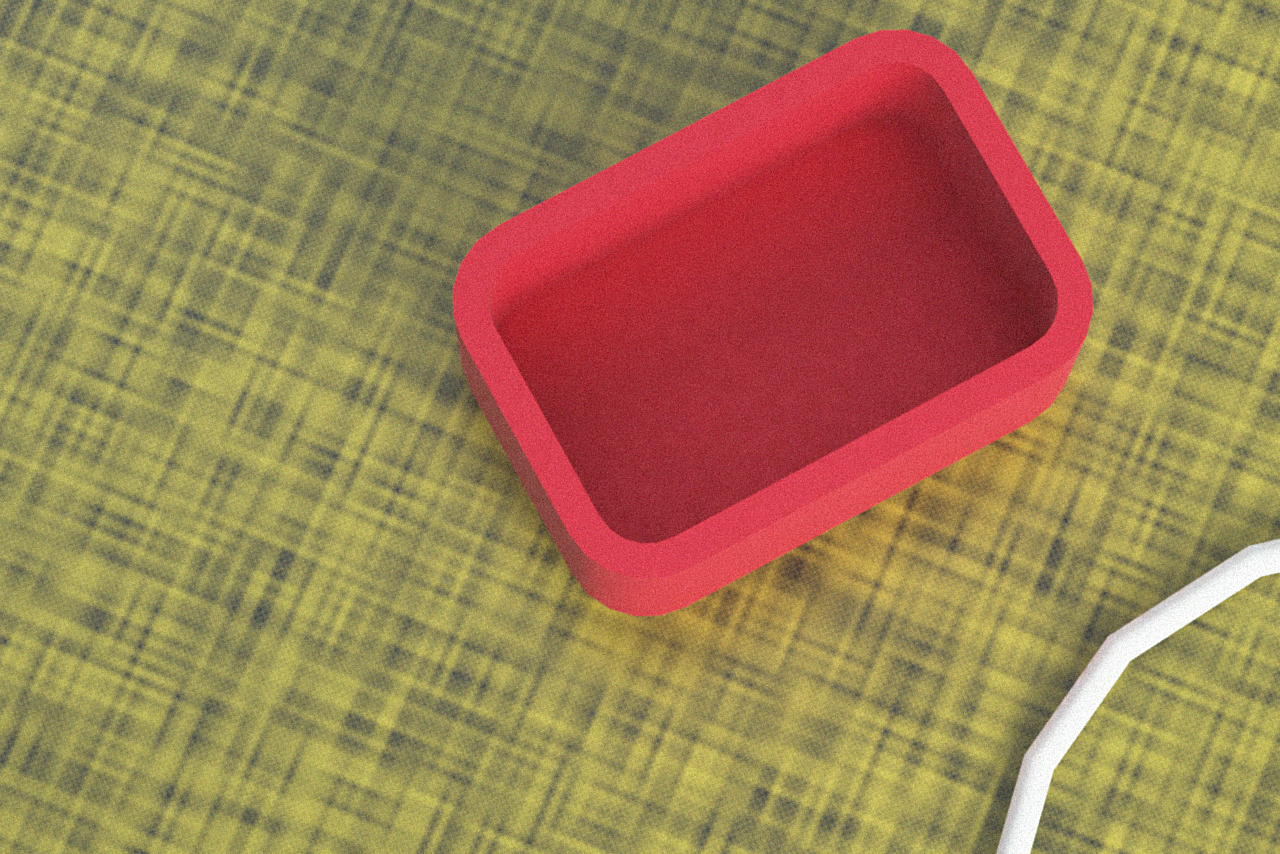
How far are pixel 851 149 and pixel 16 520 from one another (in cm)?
16.1

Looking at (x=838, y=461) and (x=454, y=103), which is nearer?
(x=838, y=461)

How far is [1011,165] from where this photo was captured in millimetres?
725

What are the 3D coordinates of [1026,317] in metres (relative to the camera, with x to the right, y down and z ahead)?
(0.068, -0.019, 0.754)

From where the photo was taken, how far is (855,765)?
2.426 feet

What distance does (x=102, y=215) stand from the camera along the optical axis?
76.0 cm

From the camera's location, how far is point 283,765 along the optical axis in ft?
2.42

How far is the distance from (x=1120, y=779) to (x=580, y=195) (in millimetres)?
137

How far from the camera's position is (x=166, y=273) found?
758 mm

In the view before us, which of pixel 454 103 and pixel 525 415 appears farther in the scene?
pixel 454 103

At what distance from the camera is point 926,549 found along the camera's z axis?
0.75 metres

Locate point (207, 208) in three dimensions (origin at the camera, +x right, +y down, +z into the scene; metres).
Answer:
(-0.077, -0.039, 0.761)

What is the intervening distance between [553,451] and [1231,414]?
0.12 metres

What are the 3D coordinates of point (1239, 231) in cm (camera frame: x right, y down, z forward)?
(10.6, -3.5, 76.0)

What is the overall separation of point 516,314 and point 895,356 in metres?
0.07

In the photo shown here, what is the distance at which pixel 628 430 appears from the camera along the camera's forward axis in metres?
0.75

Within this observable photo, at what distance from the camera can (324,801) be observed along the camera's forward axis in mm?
738

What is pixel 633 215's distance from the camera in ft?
2.42

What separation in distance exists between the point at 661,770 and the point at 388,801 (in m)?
0.05

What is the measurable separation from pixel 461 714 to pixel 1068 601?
0.351 ft
